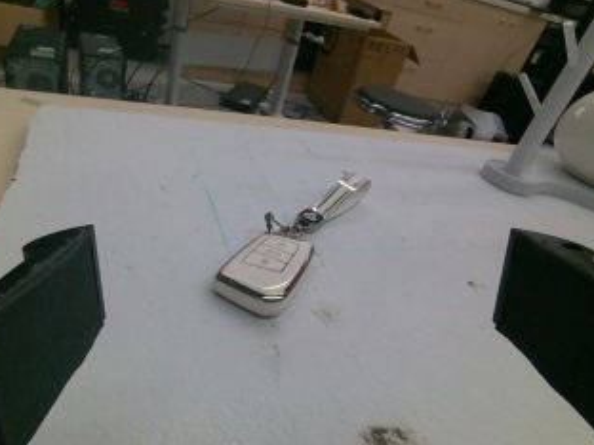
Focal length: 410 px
the fob further than 50 cm from cam
True or false?
False.
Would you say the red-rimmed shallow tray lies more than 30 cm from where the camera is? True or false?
Not found.
